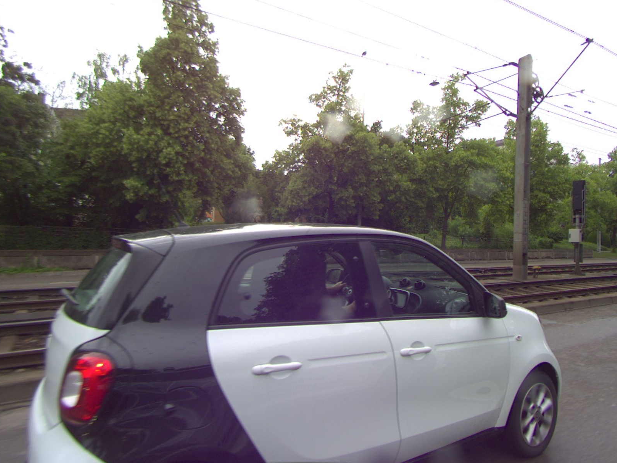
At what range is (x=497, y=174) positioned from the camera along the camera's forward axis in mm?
27692

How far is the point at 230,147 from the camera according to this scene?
21.5 m

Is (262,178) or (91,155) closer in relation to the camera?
(91,155)

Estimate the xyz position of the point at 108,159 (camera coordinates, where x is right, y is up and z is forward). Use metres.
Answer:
(-10.15, 3.50, 19.23)

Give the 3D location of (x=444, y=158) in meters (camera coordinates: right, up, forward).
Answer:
(9.78, 5.03, 27.41)

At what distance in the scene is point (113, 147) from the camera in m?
17.5

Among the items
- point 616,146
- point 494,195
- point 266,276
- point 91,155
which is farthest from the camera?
point 616,146

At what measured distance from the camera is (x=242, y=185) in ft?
75.1

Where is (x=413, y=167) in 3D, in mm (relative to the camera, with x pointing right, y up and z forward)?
(6319, 3720, 23009)

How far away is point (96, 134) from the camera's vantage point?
1772 cm

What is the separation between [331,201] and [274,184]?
390cm

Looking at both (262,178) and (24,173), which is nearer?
(24,173)

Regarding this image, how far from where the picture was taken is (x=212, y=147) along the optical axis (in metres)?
18.9

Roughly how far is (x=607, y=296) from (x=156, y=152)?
16.7m

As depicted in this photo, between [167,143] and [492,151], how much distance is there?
22.4 metres

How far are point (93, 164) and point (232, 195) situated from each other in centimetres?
830

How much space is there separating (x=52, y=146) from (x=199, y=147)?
9.85m

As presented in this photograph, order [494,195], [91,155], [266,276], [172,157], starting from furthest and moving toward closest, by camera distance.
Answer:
[494,195] → [91,155] → [172,157] → [266,276]

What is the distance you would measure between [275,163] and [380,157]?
22.5 feet

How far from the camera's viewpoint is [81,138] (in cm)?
1924

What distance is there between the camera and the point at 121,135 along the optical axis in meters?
16.0

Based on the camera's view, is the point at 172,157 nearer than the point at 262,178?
Yes

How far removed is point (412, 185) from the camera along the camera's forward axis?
26985 millimetres
